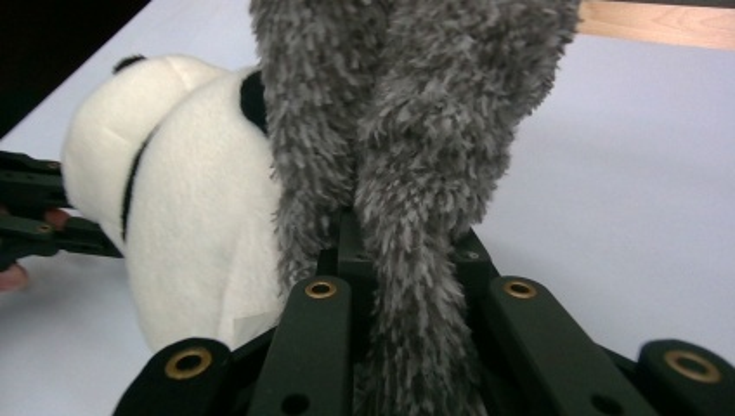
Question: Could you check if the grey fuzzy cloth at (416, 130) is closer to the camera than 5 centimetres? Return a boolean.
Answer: false

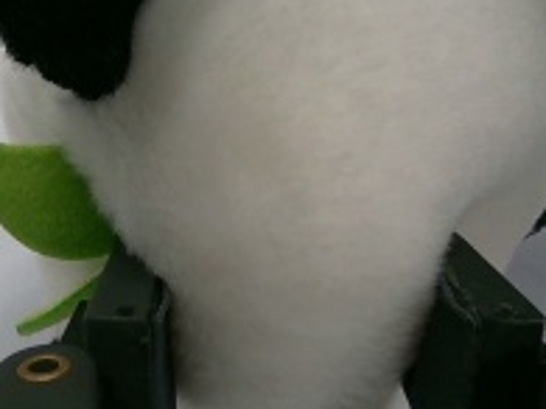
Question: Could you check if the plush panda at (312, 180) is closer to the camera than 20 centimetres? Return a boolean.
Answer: true

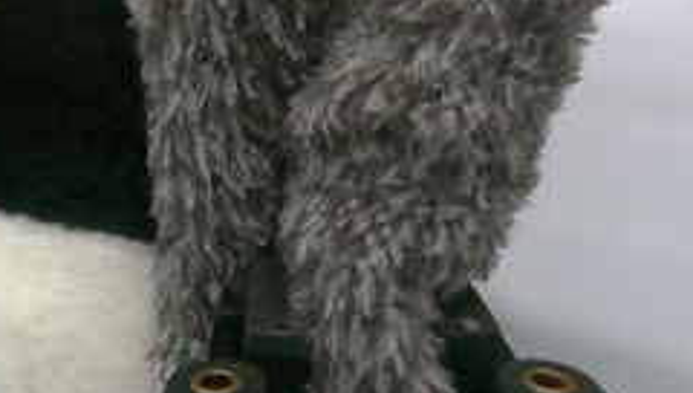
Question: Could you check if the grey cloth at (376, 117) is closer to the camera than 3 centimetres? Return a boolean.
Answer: false

